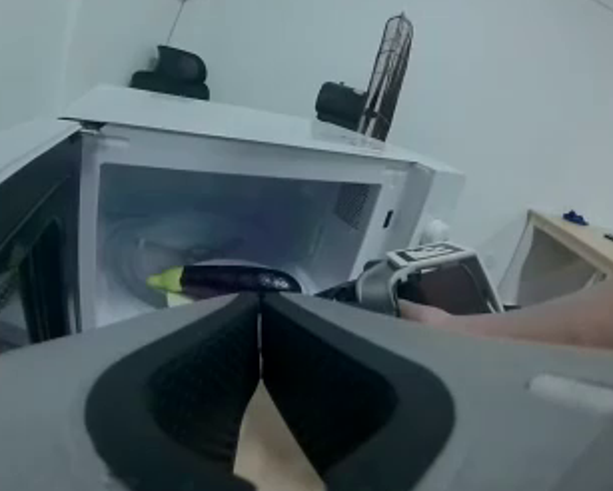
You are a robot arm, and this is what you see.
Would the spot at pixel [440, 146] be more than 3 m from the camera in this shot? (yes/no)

No

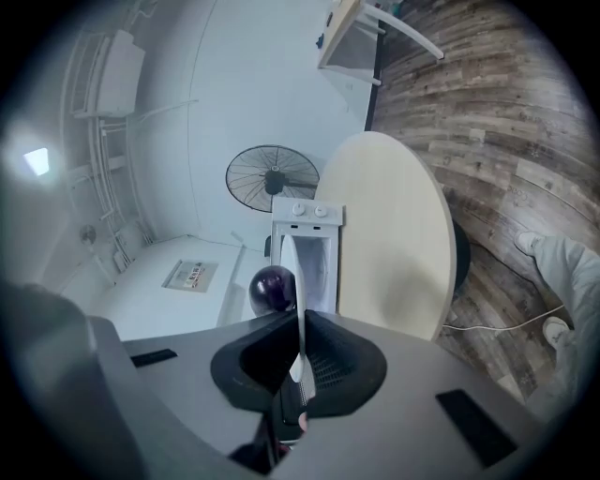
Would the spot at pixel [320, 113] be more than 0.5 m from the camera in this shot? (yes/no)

Yes

